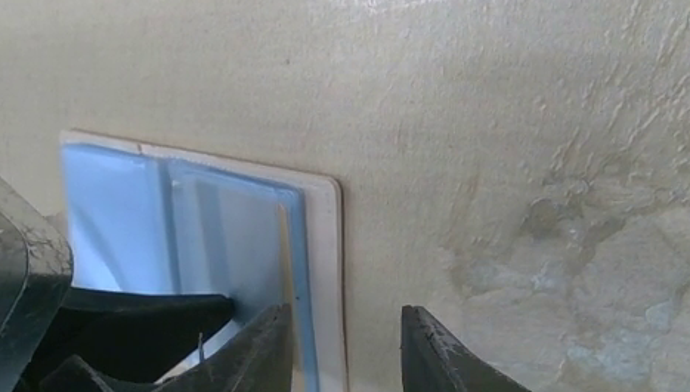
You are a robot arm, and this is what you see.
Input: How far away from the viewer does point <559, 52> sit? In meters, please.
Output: The z-distance from the camera to point <559, 52> is 0.17 meters.
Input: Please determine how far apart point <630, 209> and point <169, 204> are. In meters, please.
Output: The actual distance between point <630, 209> and point <169, 204> is close to 0.18 meters.
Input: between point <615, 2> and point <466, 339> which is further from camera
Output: For point <615, 2> versus point <466, 339>, the deeper object is point <466, 339>.
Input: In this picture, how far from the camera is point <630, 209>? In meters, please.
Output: Measured from the camera, point <630, 209> is 0.17 meters away.
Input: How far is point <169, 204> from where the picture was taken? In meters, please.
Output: In camera coordinates, point <169, 204> has a depth of 0.27 meters.
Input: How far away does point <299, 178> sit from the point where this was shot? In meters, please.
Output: From the lens, point <299, 178> is about 0.23 meters away.
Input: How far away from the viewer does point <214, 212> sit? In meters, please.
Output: Point <214, 212> lies at roughly 0.26 meters from the camera.
